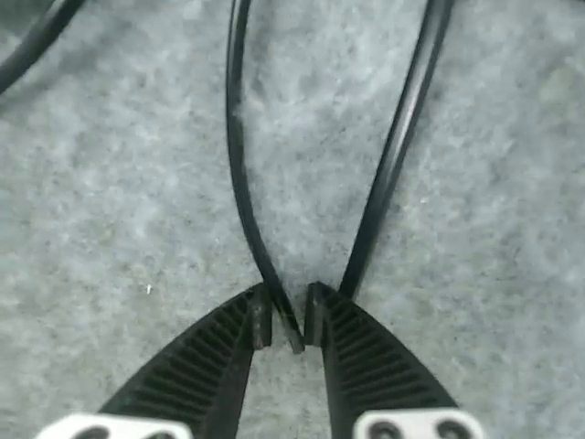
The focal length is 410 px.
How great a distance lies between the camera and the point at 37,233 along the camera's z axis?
0.114m

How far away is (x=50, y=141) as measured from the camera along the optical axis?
0.104m

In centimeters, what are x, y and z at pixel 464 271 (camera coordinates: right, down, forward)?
(5.4, 1.7, 12.8)

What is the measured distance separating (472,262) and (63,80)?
4.79 inches

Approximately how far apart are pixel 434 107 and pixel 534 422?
0.443ft

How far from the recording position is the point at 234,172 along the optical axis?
10.8 cm

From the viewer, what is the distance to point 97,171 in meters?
0.108

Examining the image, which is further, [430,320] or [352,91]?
[430,320]

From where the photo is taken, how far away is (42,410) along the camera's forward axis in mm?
141

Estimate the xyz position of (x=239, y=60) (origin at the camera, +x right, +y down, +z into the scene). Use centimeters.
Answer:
(-1.1, -3.6, 9.6)

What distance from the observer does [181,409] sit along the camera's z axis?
80mm

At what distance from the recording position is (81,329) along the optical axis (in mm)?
128

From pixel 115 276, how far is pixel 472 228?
0.105m

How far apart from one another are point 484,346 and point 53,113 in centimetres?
14.8

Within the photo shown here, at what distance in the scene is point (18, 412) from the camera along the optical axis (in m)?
0.141

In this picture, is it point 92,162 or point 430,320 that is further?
point 430,320

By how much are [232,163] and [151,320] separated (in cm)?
5.8

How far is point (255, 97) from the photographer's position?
102mm

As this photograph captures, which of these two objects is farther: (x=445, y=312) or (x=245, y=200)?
(x=445, y=312)

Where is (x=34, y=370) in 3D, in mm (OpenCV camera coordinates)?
(-82, 50, 133)

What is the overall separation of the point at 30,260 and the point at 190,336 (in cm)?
5.5
